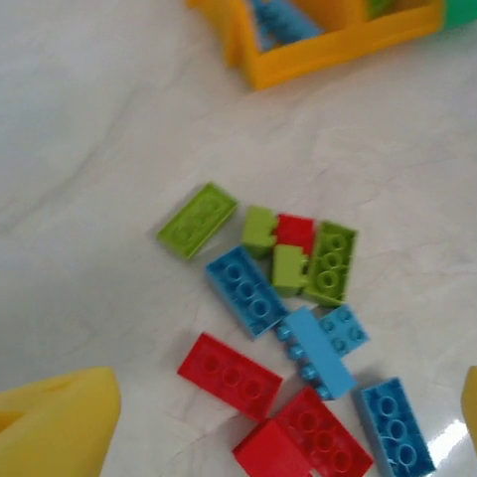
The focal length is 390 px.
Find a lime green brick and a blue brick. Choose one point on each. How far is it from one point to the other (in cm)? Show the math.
Lime green brick: pixel (212, 206), depth ≈ 31.6 cm
Blue brick: pixel (235, 275), depth ≈ 28.8 cm
Offset in the image plane ≈ 5.8 cm
Depth offset = 31.6 − 28.8 = 2.8 cm
Straight-line distance = √(offset in the image plane² + depth offset²) = √(5.8² + 2.8²) = 6.4 cm
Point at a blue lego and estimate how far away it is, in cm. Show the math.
Pixel: (383, 406)
Opposite edges: (368, 440), (416, 422)
Span in pixels = √((416 − 368)² + (440 − 422)²) = 51 px
Real span ≈ 3.5 cm
Depth = focal length × real span ÷ span in pixels = 390 × 3.5 ÷ 51 = 26.8 cm
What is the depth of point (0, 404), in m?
0.071
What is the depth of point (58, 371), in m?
0.257
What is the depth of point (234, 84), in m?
0.382
